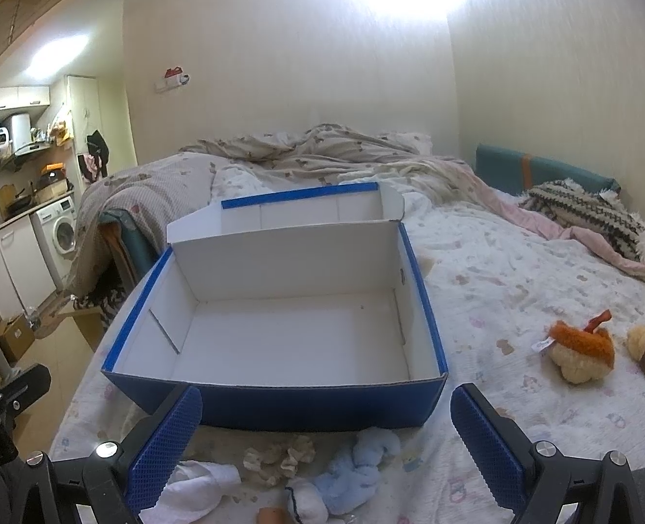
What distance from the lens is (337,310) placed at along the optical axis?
435mm

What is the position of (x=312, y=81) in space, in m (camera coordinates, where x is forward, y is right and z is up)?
(1.572, -0.065, 1.096)

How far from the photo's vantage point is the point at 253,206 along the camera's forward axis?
2.067 ft

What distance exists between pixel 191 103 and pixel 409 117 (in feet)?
4.41

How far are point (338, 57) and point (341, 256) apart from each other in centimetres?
166.6

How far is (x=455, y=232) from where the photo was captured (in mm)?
789

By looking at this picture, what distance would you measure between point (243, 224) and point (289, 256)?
0.25 meters

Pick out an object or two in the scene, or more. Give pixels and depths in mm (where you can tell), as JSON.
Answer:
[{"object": "orange-topped plush", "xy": [579, 348], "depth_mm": 253}, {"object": "light blue plush", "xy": [355, 470], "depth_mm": 213}, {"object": "beige scrunchie", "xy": [280, 458]}, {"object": "striped throw", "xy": [594, 217]}, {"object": "white cloth", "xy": [194, 492], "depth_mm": 186}]

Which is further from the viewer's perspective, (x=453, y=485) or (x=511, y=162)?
(x=511, y=162)

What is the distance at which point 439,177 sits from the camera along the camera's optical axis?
1.10 metres

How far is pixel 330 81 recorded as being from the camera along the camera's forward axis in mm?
1575

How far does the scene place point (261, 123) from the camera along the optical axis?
5.390 feet

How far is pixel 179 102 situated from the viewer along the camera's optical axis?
1.54 m

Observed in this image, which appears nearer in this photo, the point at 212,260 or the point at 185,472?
the point at 185,472

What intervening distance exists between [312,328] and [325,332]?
0.81 inches

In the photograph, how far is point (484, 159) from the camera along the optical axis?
1.39 metres

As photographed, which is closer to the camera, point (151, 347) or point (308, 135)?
point (151, 347)

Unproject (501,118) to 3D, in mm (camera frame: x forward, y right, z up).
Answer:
(1254, 930, 799)
